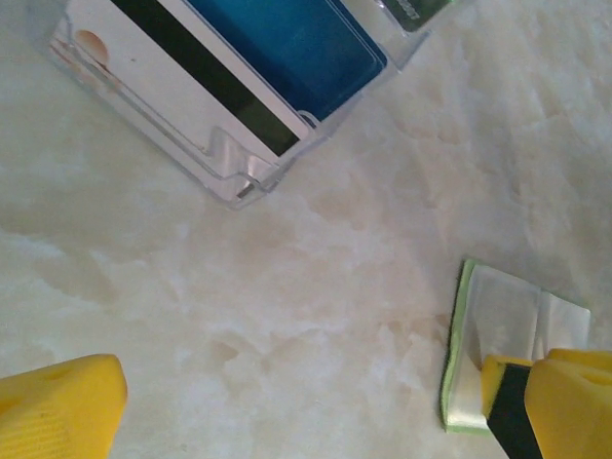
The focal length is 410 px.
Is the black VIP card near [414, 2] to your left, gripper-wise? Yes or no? no
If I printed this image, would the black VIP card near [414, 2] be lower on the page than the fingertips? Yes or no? No.
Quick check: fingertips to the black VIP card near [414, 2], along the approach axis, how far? Roughly 3.2 in.
